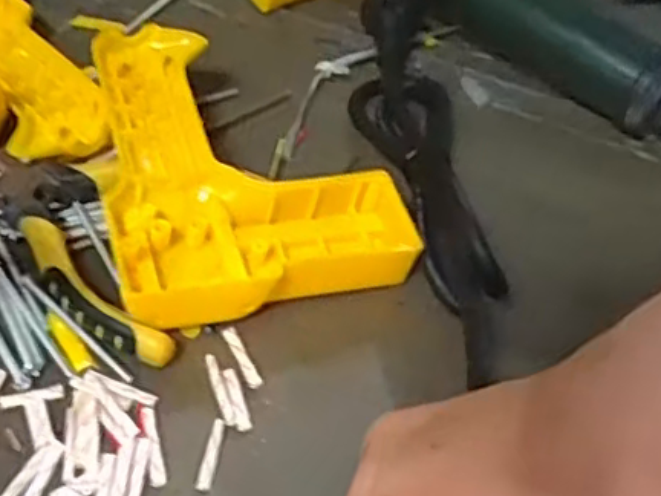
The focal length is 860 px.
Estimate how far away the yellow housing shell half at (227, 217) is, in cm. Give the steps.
Edges: (104, 214), (410, 214)
Physical size ≈ 13.0 cm
Size in pixels = 410 − 104 = 306 px
Depth = focal length × physical size / size in pixels = 860 × 13.0 / 306 = 36.5 cm
